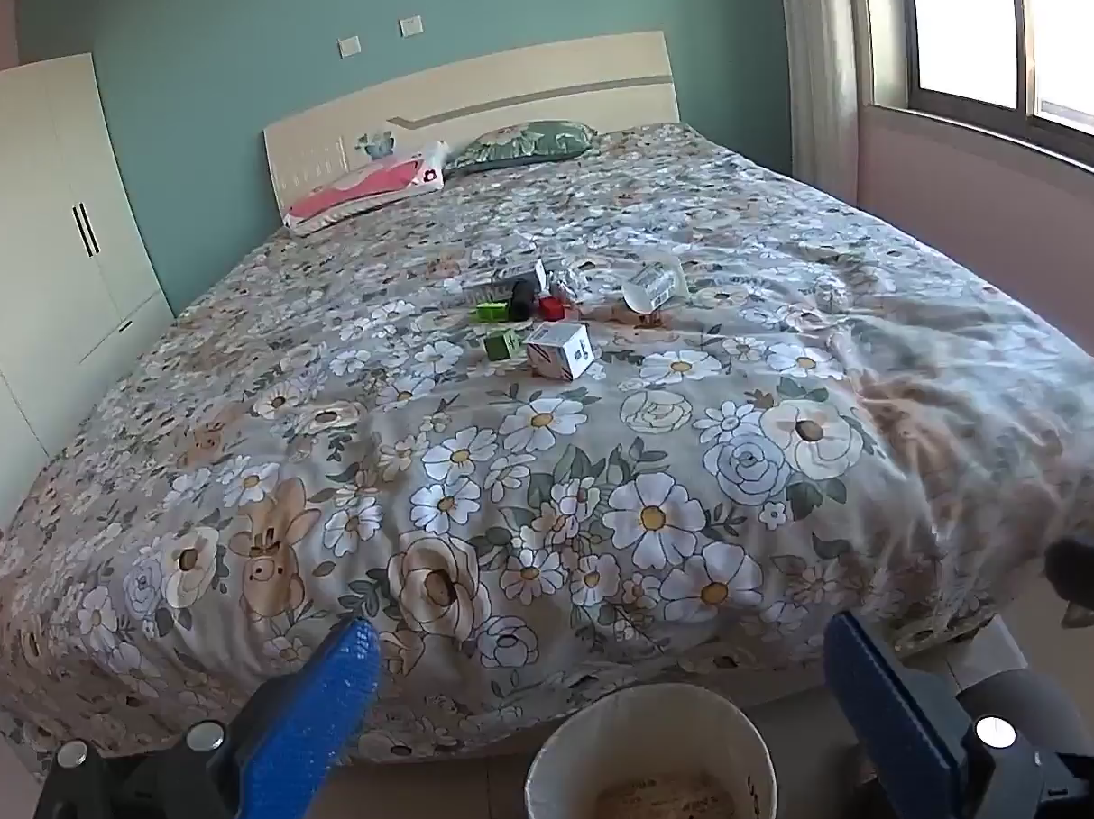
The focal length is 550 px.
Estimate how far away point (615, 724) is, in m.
0.58
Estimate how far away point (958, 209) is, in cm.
132.1
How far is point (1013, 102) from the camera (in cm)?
106.0
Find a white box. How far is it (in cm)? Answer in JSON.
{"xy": [561, 352], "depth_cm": 55.2}
